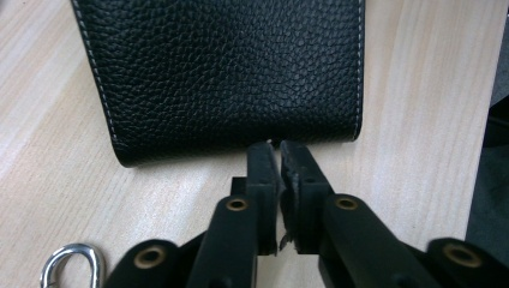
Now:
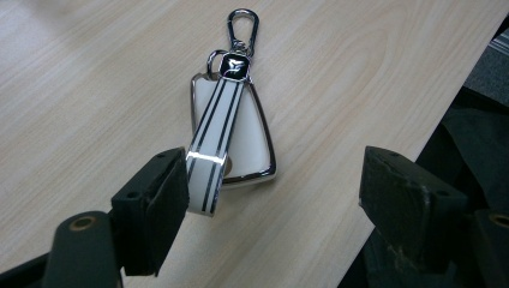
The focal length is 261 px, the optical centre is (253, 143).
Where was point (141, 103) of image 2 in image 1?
out of view
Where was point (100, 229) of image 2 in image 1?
on the gripper
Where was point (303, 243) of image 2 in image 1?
out of view
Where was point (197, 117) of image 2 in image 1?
out of view
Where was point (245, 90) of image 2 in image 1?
out of view
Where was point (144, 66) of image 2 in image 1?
out of view
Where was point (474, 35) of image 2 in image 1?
[451, 163]
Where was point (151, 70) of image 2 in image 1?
out of view
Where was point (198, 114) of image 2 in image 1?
out of view
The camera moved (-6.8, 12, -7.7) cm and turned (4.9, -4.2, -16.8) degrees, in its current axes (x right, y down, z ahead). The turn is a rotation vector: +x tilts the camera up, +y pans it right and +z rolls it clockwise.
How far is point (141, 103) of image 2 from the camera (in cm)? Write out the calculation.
Same point in image 1: out of view, so can't triangulate
Estimated depth ≈ 15.5 cm
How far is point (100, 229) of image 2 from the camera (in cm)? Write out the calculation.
Same point in image 1: it moves with the camera, so can't triangulate
Estimated depth ≈ 6.2 cm
